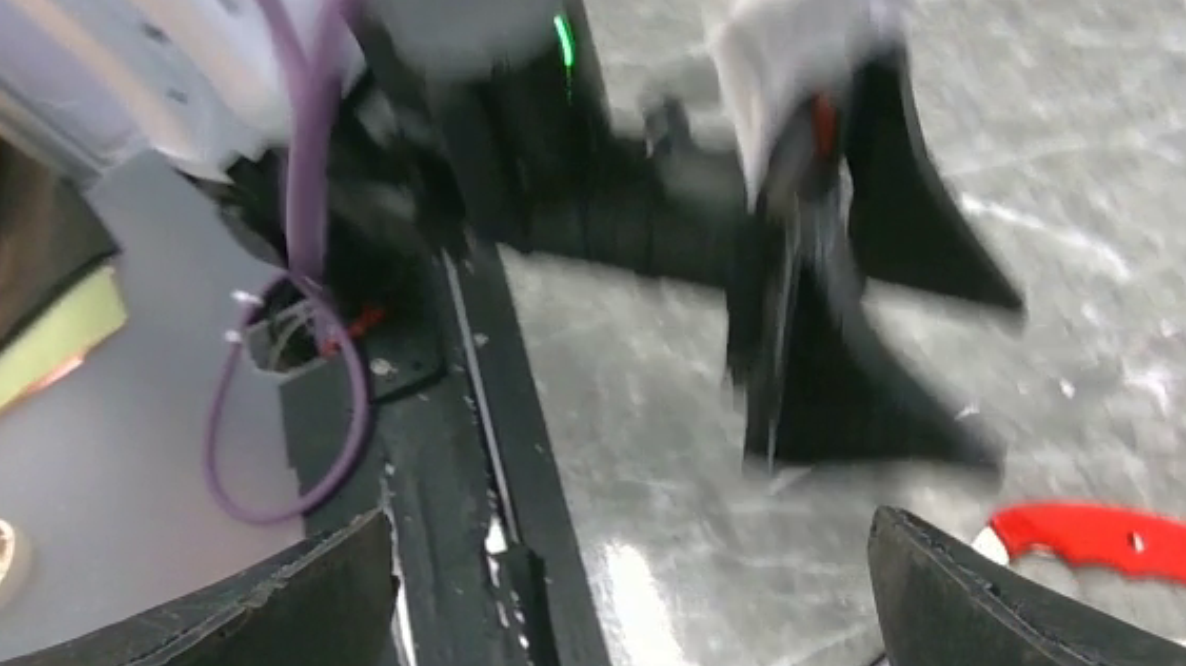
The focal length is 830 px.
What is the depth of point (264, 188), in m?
0.417
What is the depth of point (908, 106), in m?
0.298
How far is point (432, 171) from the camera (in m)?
0.302
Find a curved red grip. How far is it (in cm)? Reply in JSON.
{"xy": [1132, 542], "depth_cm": 35.9}
